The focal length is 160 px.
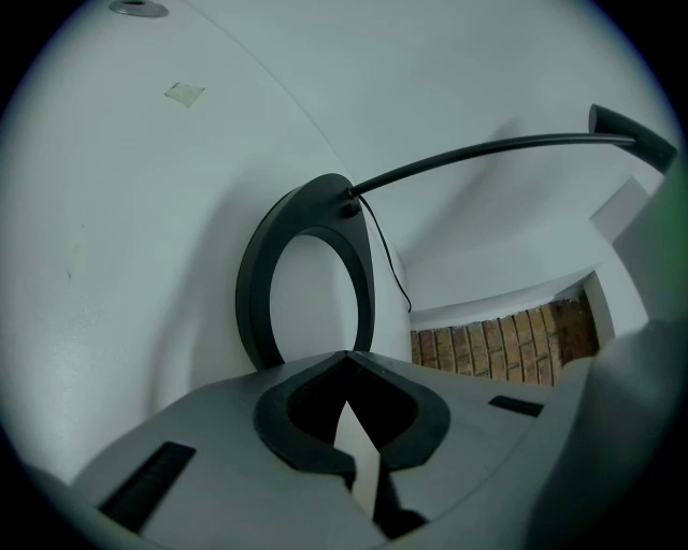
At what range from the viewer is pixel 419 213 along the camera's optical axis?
30.4 cm

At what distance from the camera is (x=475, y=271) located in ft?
1.129

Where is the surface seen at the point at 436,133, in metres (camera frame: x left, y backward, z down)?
(-0.142, -0.177, -0.206)

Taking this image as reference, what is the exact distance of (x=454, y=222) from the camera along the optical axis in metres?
0.309

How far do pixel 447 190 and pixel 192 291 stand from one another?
367mm

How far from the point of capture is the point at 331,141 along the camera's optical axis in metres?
0.212

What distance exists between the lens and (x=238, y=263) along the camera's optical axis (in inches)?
3.56

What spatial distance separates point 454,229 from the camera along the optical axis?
1.064 ft

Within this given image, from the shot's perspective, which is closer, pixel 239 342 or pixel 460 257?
pixel 239 342

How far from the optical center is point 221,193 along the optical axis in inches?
3.14

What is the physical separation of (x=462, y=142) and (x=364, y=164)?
164 millimetres

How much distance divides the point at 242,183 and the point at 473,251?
497 mm

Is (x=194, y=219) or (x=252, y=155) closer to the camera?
(x=194, y=219)

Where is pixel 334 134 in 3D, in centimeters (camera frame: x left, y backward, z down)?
(1.1, -20.3, -20.8)

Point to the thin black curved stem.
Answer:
(484, 152)

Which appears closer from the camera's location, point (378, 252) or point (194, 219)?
point (194, 219)

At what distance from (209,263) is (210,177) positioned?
0.054 metres

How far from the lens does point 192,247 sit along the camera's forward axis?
6.4 cm
